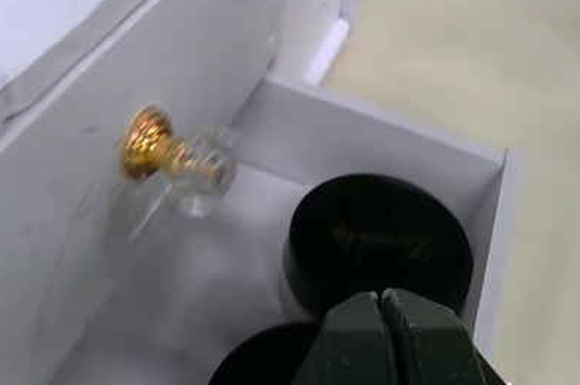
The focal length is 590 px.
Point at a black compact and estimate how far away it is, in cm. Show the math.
Location: (367, 233)
Edge pixels: (286, 248), (468, 240)
Size in the image = √((468 − 286)² + (248 − 240)²) = 182 px
True size ≈ 5.1 cm
Distance from the camera = focal length × true size / size in the image = 590 × 5.1 / 182 = 16.5 cm
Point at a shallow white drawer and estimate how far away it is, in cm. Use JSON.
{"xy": [199, 299], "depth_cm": 16.8}
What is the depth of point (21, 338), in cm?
9.5
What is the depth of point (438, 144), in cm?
17.6
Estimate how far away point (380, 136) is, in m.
0.179
